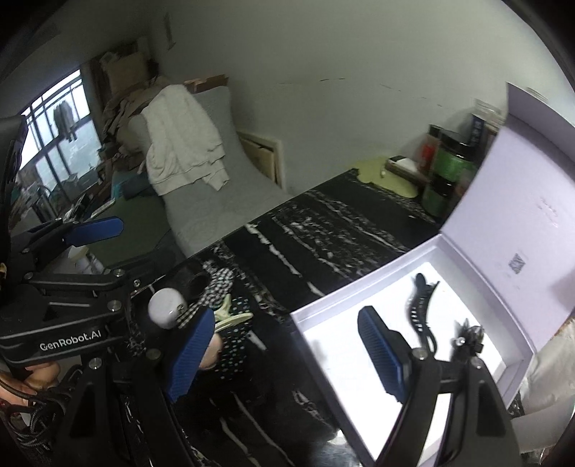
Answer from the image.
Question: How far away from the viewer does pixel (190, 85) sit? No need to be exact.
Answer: 796 mm or so.

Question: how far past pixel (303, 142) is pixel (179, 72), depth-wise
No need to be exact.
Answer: I'd say 511 mm.

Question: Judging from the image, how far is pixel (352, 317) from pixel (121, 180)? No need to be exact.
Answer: It comes to 1985 mm.

